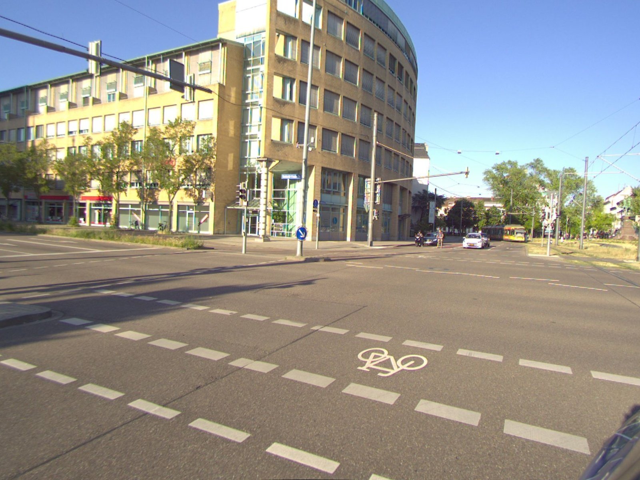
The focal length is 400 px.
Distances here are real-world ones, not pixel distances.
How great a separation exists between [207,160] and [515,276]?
115ft

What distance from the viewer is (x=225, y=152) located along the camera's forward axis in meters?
42.2

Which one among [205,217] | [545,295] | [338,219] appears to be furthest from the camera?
[205,217]

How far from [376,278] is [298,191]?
98.7 feet

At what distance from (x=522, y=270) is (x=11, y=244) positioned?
23.3m

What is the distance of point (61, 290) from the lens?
27.4 ft

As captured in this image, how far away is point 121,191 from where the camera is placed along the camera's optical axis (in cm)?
4296

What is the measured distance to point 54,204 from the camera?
56.0 meters

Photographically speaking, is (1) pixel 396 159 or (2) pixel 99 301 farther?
(1) pixel 396 159

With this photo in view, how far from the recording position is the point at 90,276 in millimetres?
10444

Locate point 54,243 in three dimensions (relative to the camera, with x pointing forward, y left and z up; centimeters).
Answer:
(2086, 1424, -15)

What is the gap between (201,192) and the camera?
4205cm

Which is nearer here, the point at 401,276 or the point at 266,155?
the point at 401,276

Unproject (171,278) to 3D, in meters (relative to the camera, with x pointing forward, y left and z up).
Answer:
(10.47, 3.96, -0.98)

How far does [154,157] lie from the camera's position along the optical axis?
126ft

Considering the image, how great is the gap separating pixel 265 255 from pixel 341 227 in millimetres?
23161

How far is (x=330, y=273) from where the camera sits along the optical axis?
12.4 m

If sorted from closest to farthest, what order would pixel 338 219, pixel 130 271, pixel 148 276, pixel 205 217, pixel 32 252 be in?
pixel 148 276 < pixel 130 271 < pixel 32 252 < pixel 338 219 < pixel 205 217

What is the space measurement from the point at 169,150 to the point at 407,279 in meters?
31.3

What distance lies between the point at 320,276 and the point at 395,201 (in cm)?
3958

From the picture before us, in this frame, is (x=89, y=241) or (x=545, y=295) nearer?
(x=545, y=295)

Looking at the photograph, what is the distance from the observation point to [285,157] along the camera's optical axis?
34.3 m

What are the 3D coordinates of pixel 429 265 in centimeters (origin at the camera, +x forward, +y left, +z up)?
(1631, -445, -100)
